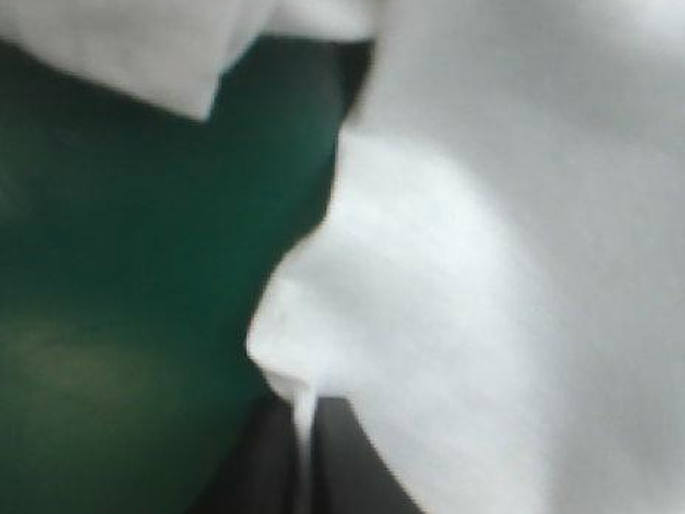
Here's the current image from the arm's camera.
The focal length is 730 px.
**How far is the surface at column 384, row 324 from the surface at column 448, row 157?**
30 mm

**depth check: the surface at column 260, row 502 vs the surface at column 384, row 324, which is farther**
the surface at column 384, row 324

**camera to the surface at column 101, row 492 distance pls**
115 mm

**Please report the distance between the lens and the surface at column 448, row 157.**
122 mm

